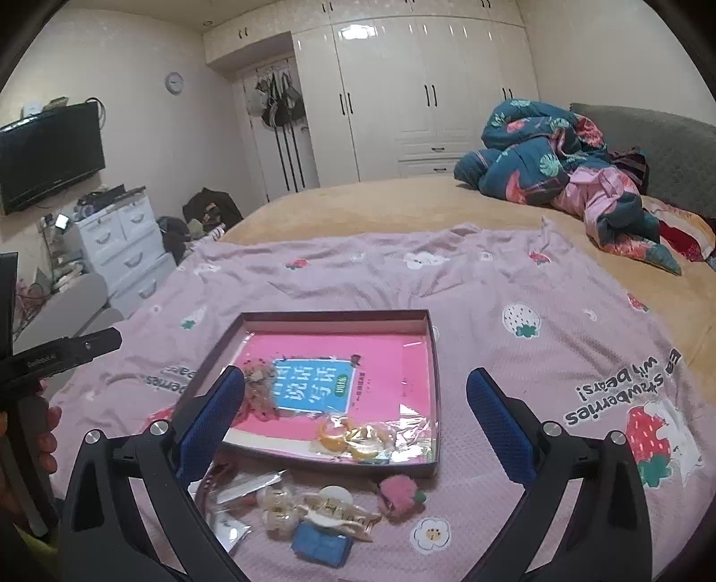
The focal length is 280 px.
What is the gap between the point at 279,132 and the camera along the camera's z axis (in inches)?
109.93

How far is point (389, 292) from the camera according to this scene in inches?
18.55

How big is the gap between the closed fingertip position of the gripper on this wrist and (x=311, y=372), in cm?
23.5

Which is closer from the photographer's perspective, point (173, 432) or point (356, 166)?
point (173, 432)

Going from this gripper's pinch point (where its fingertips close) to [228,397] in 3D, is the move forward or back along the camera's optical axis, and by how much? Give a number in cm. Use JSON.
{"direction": "back", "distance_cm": 3.6}

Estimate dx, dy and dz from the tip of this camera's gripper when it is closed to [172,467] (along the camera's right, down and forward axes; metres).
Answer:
(-0.052, 0.012, -0.077)

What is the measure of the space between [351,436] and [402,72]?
275.9 cm

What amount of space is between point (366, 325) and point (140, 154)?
2.151 m

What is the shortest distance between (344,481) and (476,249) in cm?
53.2

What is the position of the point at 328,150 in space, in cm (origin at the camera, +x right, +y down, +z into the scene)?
(-25.9, -138.2, 238.0)

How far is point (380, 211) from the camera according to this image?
3.205 feet

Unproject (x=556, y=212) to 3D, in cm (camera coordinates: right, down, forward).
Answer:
(75.3, -30.7, 79.8)

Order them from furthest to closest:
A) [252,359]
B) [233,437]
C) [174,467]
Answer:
[252,359]
[233,437]
[174,467]

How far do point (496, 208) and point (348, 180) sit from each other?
6.293 ft

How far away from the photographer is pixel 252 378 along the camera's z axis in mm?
311

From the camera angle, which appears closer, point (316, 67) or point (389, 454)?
point (389, 454)

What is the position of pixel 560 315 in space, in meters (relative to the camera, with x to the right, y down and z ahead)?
(0.313, 0.033, 0.335)

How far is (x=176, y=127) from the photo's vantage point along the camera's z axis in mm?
1684

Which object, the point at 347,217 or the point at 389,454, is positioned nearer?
the point at 389,454

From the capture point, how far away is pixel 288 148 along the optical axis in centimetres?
290.8

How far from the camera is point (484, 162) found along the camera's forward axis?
1.069m

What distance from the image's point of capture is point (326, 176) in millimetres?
2527

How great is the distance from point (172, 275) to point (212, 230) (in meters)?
1.204

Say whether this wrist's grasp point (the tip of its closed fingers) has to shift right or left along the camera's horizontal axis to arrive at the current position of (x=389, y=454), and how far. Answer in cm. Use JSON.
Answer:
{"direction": "right", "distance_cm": 3.1}

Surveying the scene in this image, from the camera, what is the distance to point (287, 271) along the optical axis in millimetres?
586

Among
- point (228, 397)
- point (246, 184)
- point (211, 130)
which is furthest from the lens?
point (246, 184)

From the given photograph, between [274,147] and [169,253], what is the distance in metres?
2.164
